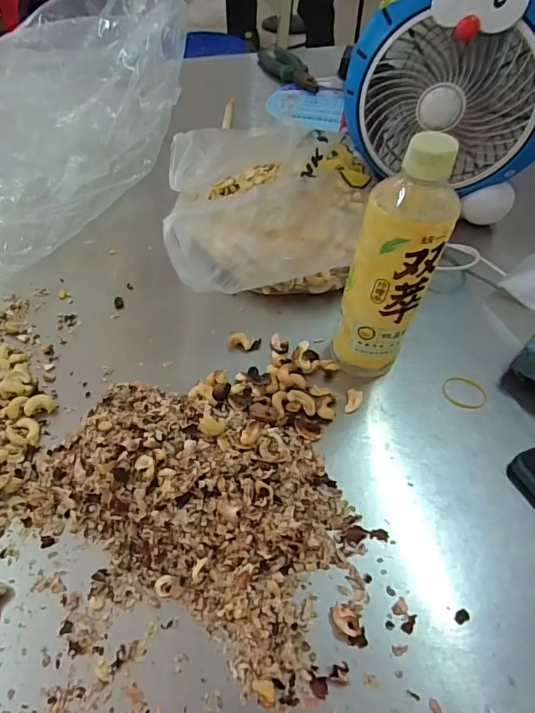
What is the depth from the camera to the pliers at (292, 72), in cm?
89.0
